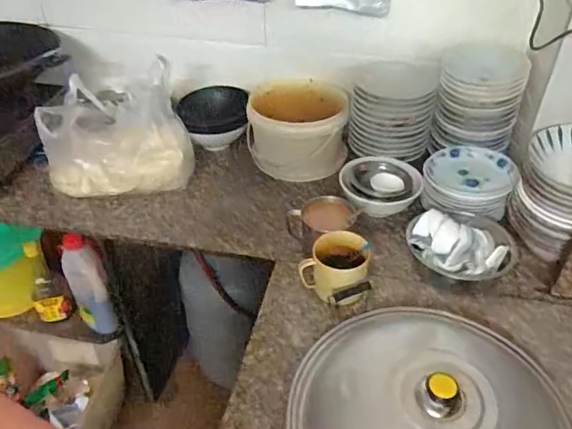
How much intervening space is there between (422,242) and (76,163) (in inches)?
28.93

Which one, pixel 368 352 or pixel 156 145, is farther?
pixel 156 145

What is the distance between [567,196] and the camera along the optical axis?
2.786ft

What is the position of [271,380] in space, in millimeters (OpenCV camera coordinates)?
(-22, 257, 783)

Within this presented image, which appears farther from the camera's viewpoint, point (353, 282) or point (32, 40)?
point (32, 40)

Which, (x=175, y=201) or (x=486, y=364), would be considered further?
(x=175, y=201)

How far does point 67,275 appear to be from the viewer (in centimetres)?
129.5

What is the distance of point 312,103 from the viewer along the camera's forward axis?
54.59 inches

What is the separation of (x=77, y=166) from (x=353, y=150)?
0.608 m

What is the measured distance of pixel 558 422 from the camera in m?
0.644

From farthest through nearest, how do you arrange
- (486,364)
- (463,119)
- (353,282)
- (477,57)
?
(477,57)
(463,119)
(353,282)
(486,364)

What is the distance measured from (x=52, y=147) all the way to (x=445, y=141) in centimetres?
85.8

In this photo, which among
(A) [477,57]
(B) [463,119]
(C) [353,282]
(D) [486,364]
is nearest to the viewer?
(D) [486,364]

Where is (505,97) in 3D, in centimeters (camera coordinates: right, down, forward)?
(44.5, -23.8, 101.9)

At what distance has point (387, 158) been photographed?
1.115m

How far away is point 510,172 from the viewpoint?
1.024 m

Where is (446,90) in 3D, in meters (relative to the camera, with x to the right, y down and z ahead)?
(0.331, -0.256, 1.038)

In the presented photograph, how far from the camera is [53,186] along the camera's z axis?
1.157 m

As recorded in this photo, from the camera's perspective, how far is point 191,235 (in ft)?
3.464

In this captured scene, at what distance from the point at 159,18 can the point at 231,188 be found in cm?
51.4

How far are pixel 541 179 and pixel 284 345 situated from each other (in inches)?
20.51

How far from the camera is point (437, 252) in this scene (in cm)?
92.8

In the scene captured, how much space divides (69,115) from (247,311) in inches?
24.75
